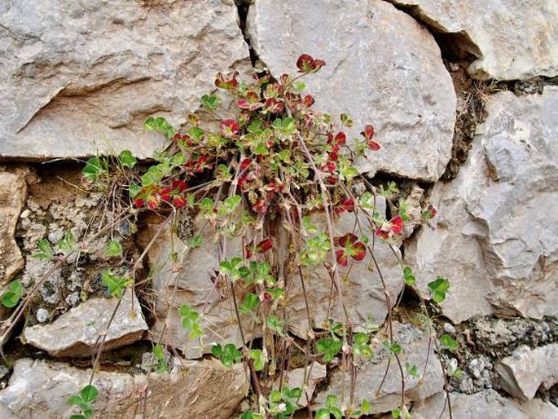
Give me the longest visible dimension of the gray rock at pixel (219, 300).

That's around 9.4 in.

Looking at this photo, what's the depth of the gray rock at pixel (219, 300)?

32.9 in, roughly.

